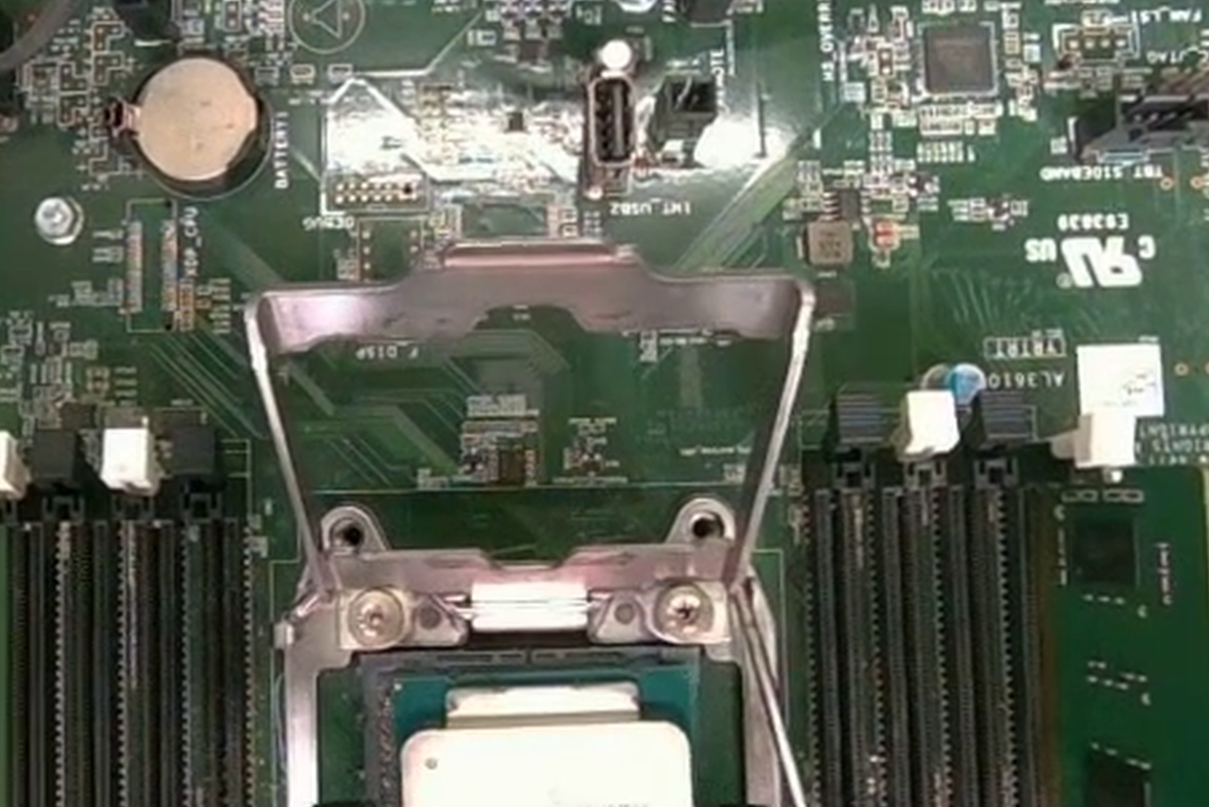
**Going by the picture, should the circuit board at (1030, 175) be shifted right or left to make it more off-centre?**
Right

**Which way should the gripper drift, right or left, to bump into the chip at (958, 54)?**
Right

